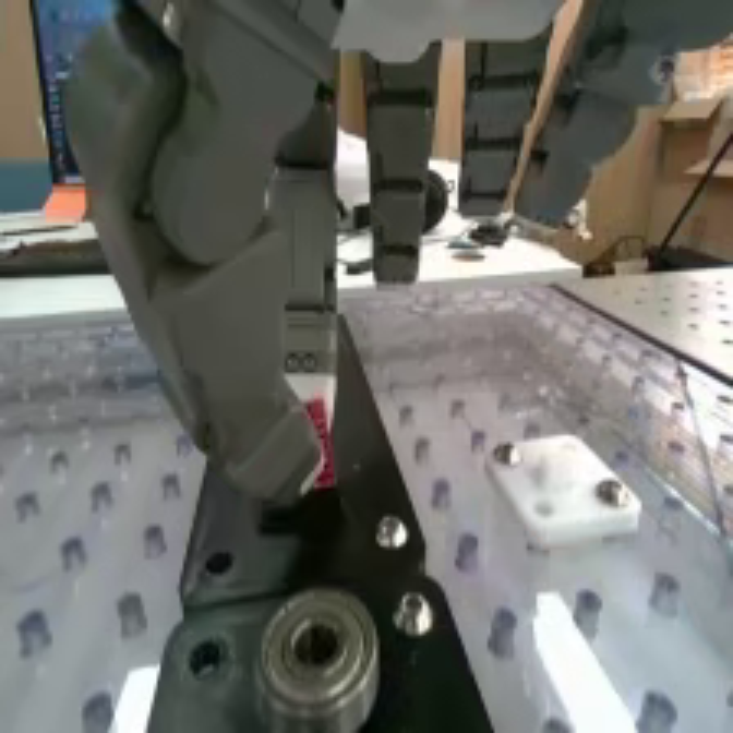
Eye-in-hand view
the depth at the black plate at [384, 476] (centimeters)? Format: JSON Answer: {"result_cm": 15.6}
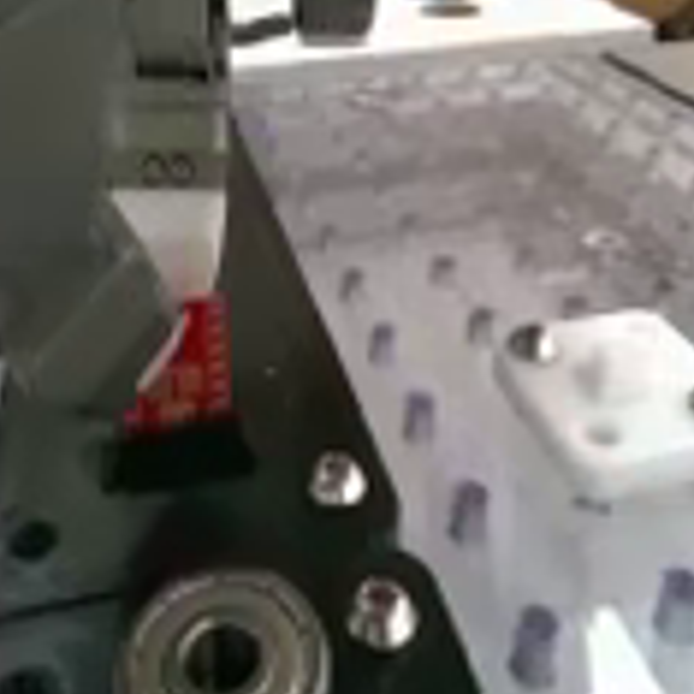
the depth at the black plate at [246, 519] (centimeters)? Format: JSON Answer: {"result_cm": 13.4}
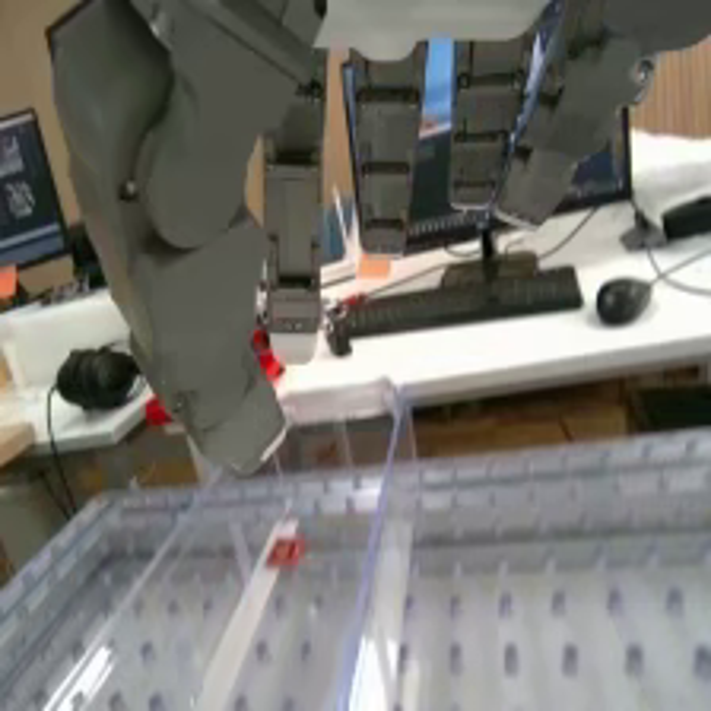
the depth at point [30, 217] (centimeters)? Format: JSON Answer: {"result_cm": 144.7}
